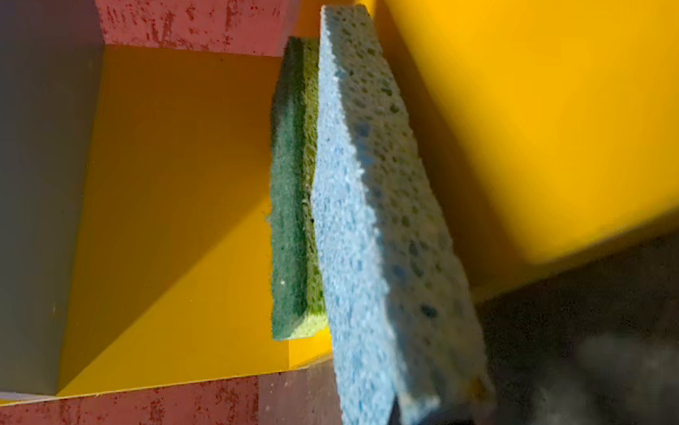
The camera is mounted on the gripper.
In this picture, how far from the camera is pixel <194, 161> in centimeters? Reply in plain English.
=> From the viewpoint of this photo, pixel <194, 161> is 37.2 centimetres away.
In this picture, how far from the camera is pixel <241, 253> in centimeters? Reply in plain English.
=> From the viewpoint of this photo, pixel <241, 253> is 36.5 centimetres away.
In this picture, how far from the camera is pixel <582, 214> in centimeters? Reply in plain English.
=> From the viewpoint of this photo, pixel <582, 214> is 7.6 centimetres away.
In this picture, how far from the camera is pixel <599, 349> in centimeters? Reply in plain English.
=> From the viewpoint of this photo, pixel <599, 349> is 9.1 centimetres away.
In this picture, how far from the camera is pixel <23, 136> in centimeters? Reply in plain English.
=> From the viewpoint of this photo, pixel <23, 136> is 23.9 centimetres away.
